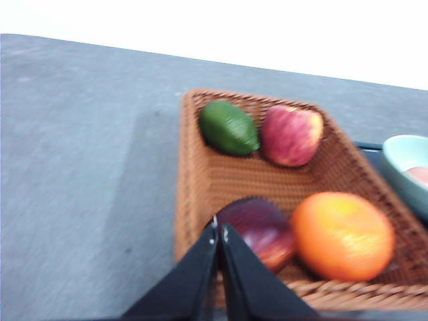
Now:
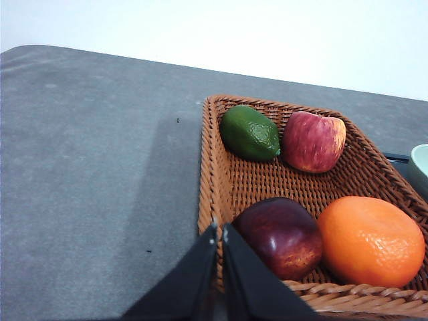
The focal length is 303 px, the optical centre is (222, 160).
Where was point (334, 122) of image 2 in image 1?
[309, 117]
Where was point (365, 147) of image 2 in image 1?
[339, 141]
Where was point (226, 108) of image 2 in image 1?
[204, 102]
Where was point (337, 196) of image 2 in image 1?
[311, 190]
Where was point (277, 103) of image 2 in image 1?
[255, 96]
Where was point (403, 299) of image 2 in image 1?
[370, 293]
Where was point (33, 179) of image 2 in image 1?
[9, 180]
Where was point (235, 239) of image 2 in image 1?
on the gripper
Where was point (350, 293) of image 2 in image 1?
[320, 290]
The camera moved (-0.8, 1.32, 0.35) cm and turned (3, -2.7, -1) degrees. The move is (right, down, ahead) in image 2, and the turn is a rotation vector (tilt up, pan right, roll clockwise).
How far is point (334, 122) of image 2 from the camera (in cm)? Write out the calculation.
In image 1: (309, 117)
Lens distortion: small
Corrected for the turn = (309, 117) rotated by (-3, 2.7, 1) degrees = (325, 134)
Shift in y = 134 − 122 = 12 px
Pixels from centre = 134 − 160 = -26 px
Depth = (focal length × move down − pixels from centre × move ahead) ÷ shift = (303 × 1.32 − (-26) × 0.35) ÷ 12 = (399.96 − (-9.1)) ÷ 12 = 409.06 ÷ 12 = 34.1 cm
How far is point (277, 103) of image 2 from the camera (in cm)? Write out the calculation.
In image 1: (255, 96)
Lens distortion: small
Corrected for the turn = (255, 96) rotated by (-3, 2.7, 1) degrees = (270, 113)
Shift in y = 113 − 103 = 10 px
Pixels from centre = 113 − 160 = -47 px
Depth = (focal length × move down − pixels from centre × move ahead) ÷ shift = (303 × 1.32 − (-47) × 0.35) ÷ 10 = (399.96 − (-16.45)) ÷ 10 = 416.41 ÷ 10 = 41.6 cm
